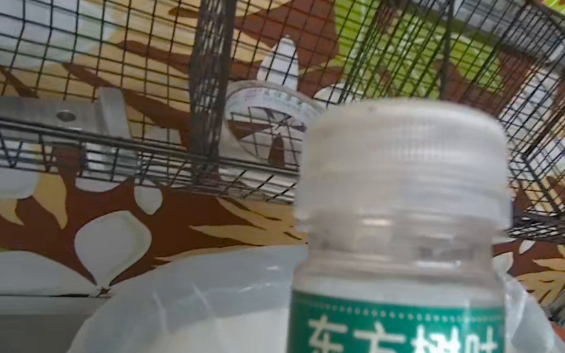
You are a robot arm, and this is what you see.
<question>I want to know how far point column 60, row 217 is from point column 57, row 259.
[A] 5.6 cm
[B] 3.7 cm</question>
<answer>[A] 5.6 cm</answer>
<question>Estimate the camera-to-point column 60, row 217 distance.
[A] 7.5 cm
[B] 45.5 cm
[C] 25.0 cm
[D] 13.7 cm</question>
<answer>[B] 45.5 cm</answer>
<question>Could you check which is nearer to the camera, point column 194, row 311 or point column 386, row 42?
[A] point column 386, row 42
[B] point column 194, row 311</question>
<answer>[B] point column 194, row 311</answer>
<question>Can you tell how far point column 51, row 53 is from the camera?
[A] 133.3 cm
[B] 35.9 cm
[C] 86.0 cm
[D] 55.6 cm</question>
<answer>[B] 35.9 cm</answer>
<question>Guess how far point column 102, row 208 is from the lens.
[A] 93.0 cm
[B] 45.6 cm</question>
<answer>[B] 45.6 cm</answer>
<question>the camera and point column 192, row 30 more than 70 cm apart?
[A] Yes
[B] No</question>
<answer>[B] No</answer>
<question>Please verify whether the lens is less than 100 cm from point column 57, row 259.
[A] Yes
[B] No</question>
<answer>[A] Yes</answer>
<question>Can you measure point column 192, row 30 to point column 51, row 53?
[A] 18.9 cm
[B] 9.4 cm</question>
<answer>[B] 9.4 cm</answer>
